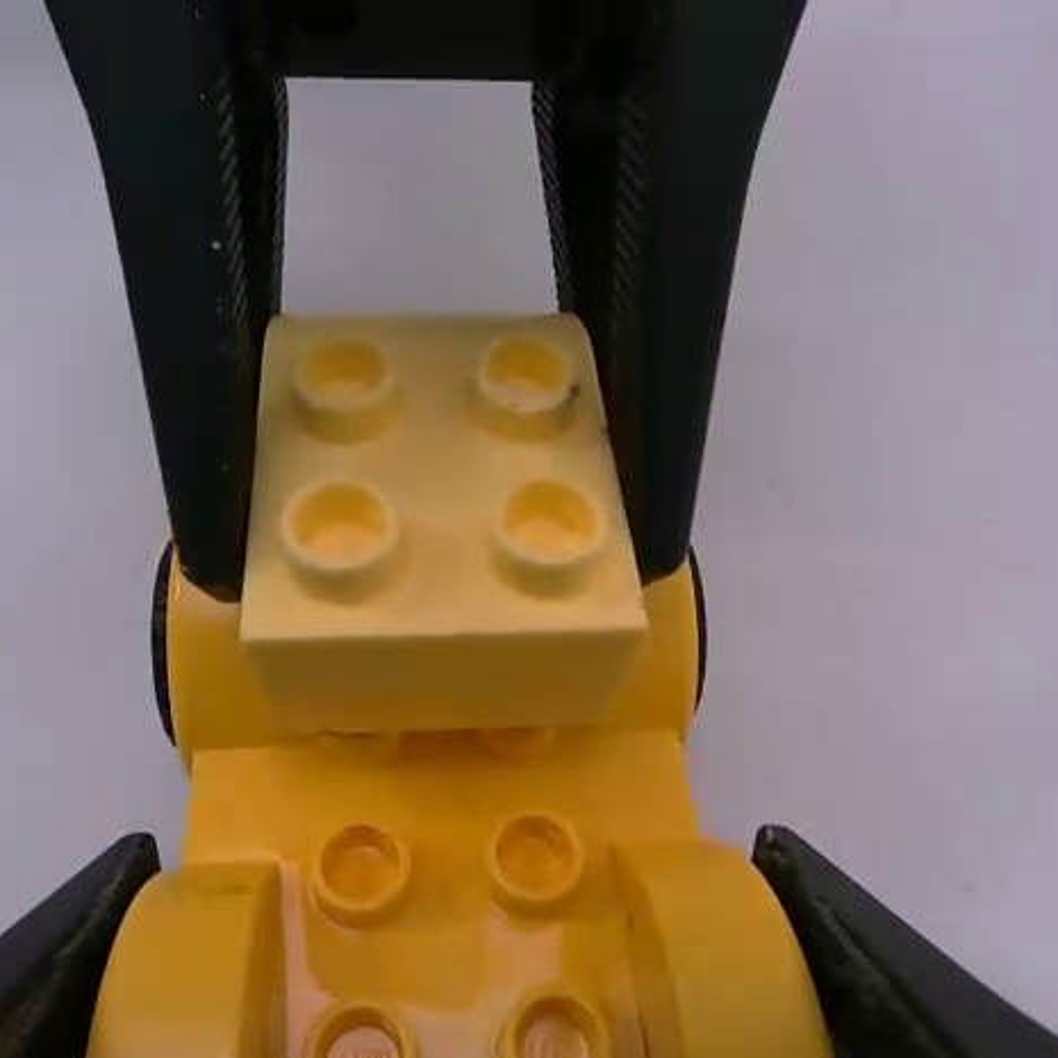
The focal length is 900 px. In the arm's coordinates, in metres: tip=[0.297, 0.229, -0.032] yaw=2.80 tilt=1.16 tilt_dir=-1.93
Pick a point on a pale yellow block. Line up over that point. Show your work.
Pale yellow block: pixel (442, 665)
Spot straight below the gripper: (462, 883)
Error right in the image ~ -0.003 m
Error up in the image ~ 0.005 m
Image right, in the arm's axes = (cos(yaw), sin(yaw)) = (cos(2.80), sin(2.80)) = (-0.942, 0.335)
Image up, in the arm's axes = (-sin(yaw), cos(yaw)) = (-0.335, -0.942)
Move = error right * image right + error up * image up = -0.003 * (-0.942, 0.335) + 0.005 * (-0.335, -0.942) = (0.001, -0.006) m
Target = tip + move = (0.297, 0.229) + (0.001, -0.006) = (0.298, 0.223) m
Length of the move = sqrt(0.001**2 + (-0.006)**2) = 0.006 m
Lined up before the move (within 0.02 m)? 0.006 < 0.02, so yes
